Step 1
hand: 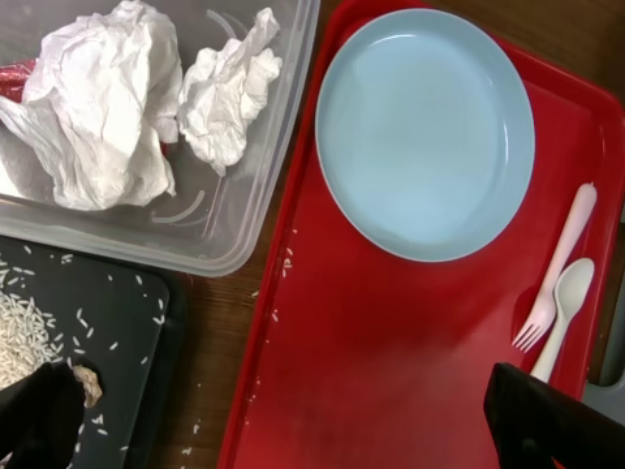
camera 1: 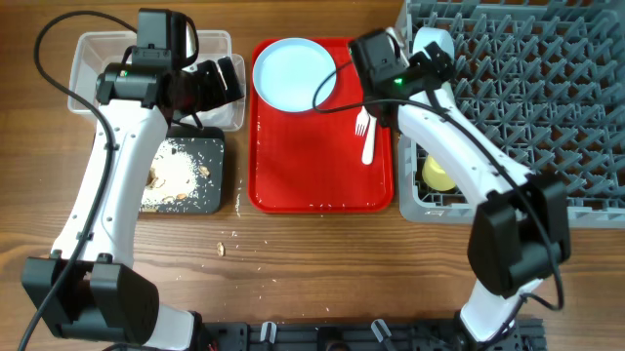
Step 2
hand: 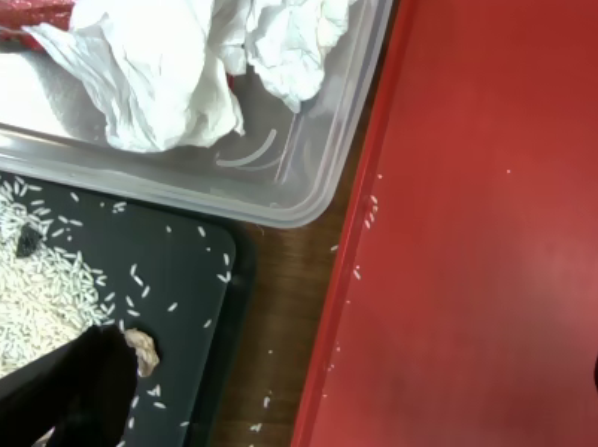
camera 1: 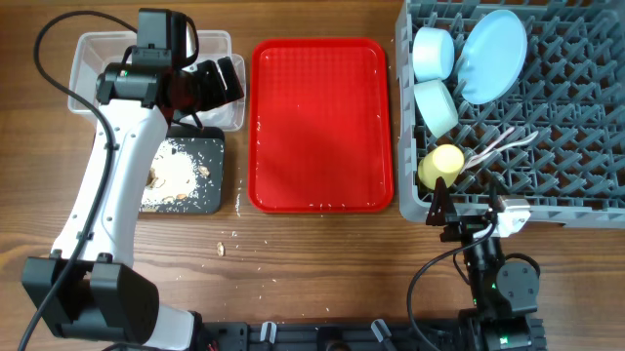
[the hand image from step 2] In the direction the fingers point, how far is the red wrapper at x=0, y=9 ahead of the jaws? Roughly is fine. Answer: 169 mm.
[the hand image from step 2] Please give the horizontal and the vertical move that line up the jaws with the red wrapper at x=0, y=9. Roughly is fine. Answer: 173 mm to the left and 45 mm up.
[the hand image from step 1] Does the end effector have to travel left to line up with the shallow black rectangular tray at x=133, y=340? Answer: Yes.
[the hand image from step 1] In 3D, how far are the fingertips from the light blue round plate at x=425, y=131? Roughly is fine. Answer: 282 mm.
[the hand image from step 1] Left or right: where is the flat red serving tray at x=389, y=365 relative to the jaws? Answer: Right.
